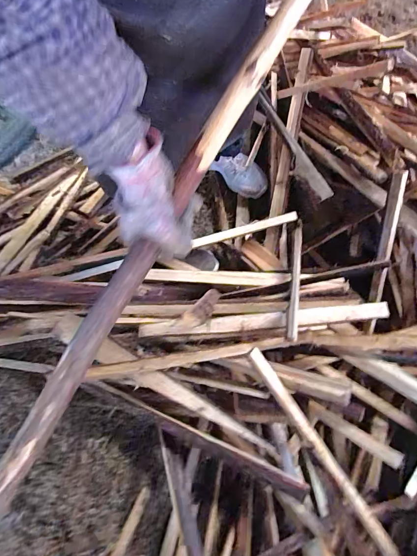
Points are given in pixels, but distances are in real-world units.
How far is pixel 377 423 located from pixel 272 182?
58.4 cm

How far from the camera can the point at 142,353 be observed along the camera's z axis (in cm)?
73.1

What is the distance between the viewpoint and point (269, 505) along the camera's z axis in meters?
0.717

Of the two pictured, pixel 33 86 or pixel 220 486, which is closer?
pixel 33 86

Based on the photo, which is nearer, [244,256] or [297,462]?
[297,462]

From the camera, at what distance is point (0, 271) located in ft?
2.626

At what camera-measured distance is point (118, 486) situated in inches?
31.18

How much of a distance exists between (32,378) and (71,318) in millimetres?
213

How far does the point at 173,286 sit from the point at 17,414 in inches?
16.74

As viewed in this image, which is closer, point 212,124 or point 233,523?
point 212,124

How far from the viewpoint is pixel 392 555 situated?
2.146 feet

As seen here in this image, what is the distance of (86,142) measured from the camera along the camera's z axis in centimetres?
30.8

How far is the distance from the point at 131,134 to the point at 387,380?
0.591 meters

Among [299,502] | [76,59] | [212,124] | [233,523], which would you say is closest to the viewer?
[76,59]

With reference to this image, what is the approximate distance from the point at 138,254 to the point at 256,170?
586mm

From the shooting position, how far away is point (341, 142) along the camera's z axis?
0.759 meters

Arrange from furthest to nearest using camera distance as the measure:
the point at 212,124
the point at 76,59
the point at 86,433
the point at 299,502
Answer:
the point at 86,433, the point at 299,502, the point at 212,124, the point at 76,59

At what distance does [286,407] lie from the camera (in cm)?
63.2

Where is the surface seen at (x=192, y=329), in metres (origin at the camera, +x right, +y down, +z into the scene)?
(-0.029, 0.097, 0.726)

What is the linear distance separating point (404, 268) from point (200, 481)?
2.077 ft

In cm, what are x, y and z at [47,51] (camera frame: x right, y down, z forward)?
(-11.9, -16.9, 24.4)

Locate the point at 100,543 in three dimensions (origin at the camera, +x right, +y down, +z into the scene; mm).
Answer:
(-203, 499, 763)

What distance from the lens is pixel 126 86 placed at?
0.994 ft
